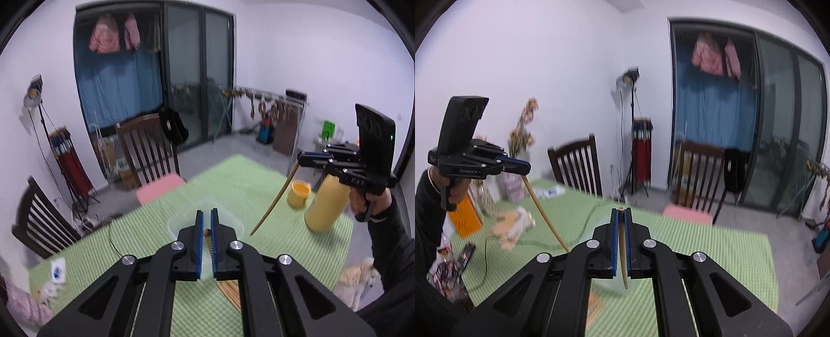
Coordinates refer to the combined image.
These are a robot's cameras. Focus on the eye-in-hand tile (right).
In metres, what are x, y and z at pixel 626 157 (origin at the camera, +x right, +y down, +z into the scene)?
(0.061, -0.178, 2.012)

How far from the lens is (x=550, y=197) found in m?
0.809

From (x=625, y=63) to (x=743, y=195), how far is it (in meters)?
2.262

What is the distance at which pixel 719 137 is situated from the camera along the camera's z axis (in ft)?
8.459

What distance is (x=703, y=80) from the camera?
225.0cm

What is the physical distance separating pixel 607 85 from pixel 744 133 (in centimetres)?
252.6

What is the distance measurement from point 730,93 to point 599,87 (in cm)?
234.2

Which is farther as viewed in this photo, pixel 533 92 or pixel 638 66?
pixel 638 66

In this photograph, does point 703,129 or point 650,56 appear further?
point 703,129

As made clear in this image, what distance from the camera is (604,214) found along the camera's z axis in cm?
69.6

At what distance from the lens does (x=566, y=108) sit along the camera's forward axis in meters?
1.128

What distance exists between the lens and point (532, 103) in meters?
0.651

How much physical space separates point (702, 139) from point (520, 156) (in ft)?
9.660

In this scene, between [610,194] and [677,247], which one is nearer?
[677,247]

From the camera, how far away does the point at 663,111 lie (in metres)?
1.721

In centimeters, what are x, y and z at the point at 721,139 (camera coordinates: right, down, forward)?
(190.9, -60.9, 256.9)

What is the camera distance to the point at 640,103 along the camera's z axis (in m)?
1.730
